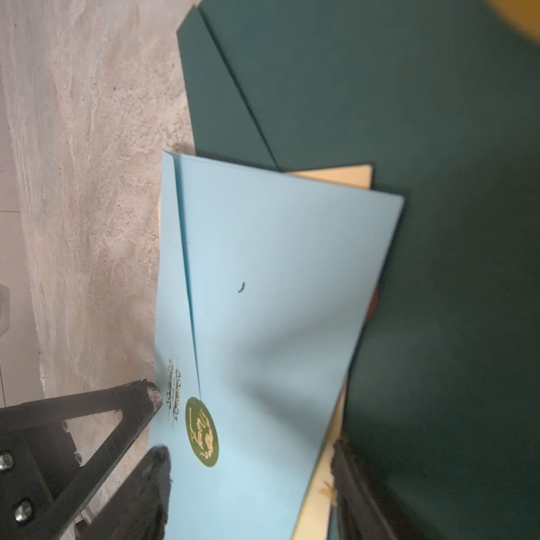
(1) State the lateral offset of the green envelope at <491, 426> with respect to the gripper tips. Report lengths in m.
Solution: right 0.055 m
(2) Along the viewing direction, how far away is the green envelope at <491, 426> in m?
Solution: 0.068 m
